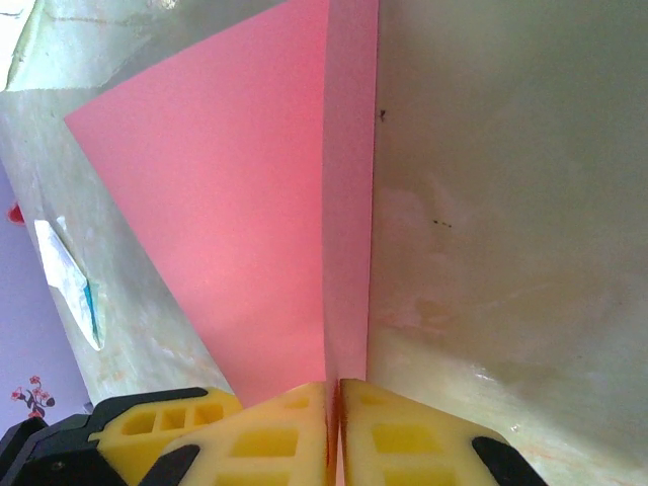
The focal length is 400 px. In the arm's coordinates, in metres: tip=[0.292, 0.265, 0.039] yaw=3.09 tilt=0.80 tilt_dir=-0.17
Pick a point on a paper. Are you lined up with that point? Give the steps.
Paper: at (206, 146)
Where the gripper would land, going straight down: (400, 349)
Gap right in the picture ≈ -0.071 m
Gap up in the picture ≈ 0.053 m
Picture right, in the arm's axes = (cos(yaw), sin(yaw)) = (cos(3.09), sin(3.09)) = (-0.999, 0.052)
Picture up, in the arm's axes = (-sin(yaw), cos(yaw)) = (-0.052, -0.999)
Move = gap right × picture right + gap up × picture up = -0.071 × (-0.999, 0.052) + 0.053 × (-0.052, -0.999) = (0.068, -0.057) m
Goal = tip + move = (0.292, 0.265) + (0.068, -0.057) = (0.360, 0.208) m
Length of the move = √(0.068² + (-0.057)²) = 0.089 m
Lined up (within 0.02 m)? 0.089 ≥ 0.02, so no
